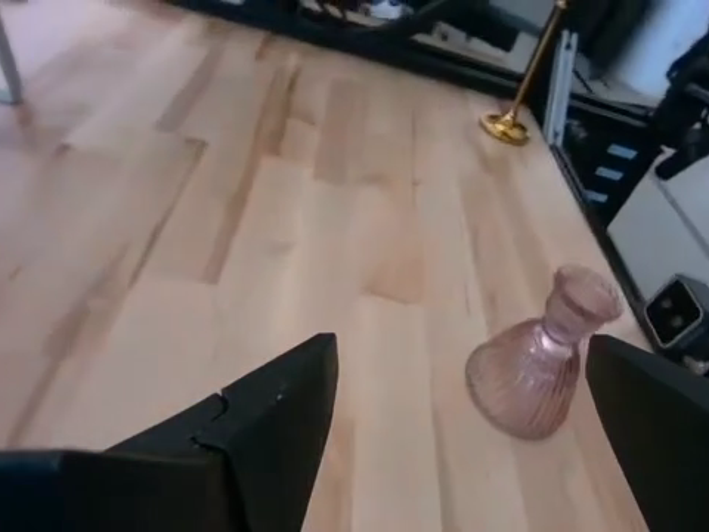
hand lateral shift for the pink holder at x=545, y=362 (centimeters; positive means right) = 5.9
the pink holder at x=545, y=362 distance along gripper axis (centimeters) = 13.9
